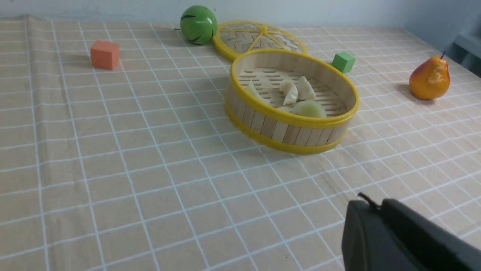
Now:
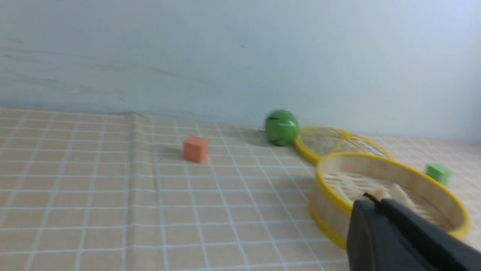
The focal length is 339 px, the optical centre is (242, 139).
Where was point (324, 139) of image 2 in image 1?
[242, 34]
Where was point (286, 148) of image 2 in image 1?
[204, 47]
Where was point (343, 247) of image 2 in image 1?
[253, 138]
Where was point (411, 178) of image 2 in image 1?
[318, 69]
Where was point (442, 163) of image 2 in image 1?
[353, 50]
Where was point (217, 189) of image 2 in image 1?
[132, 96]
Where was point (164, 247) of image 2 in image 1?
[81, 157]
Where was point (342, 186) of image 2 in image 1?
[255, 83]
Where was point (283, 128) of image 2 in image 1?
[200, 26]
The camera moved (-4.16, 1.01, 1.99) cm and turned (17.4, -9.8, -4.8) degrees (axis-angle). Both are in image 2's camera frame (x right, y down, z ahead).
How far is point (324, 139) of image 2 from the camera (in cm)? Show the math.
Match in image 1: (242, 34)
Lens distortion: small
With the camera's turn undone = (242, 34) rotated by (-17.4, 9.8, 4.8) degrees = (304, 142)
Shift in x = 304 - 324 = -20 px
Pixels from centre = 304 - 242 = 62 px
Depth = (focal length · move right - pixels from centre · move ahead) / shift = (339 · (-4.16) - 62 · 1.99) / (-20) = (-1410.24 - 123.38) / (-20) = -1533.62 / (-20) = 76.7 cm
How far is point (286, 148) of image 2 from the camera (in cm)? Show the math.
Match in image 1: (204, 47)
Lens distortion: small
With the camera's turn undone = (204, 47) rotated by (-17.4, 9.8, 4.8) degrees = (266, 152)
Shift in x = 266 - 286 = -20 px
Pixels from centre = 266 - 242 = 24 px
Depth = (focal length · move right - pixels from centre · move ahead) / shift = (339 · (-4.16) - 24 · 1.99) / (-20) = (-1410.24 - 47.76) / (-20) = -1458 / (-20) = 72.9 cm
